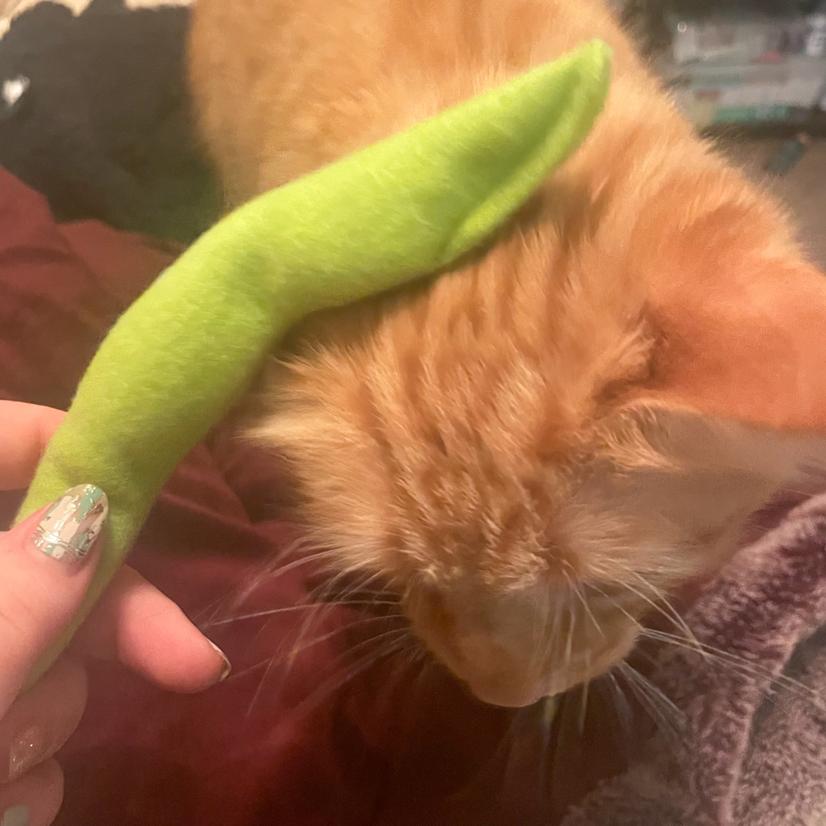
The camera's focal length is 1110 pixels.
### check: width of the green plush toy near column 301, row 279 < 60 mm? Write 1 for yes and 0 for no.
1

